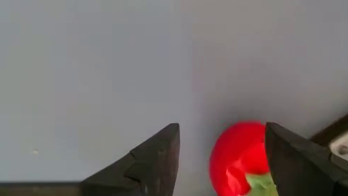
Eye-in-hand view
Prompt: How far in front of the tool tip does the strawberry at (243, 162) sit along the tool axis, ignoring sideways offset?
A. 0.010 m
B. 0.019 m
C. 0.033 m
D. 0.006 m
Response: C

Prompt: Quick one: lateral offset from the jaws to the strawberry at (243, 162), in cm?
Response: 1.5 cm to the right.

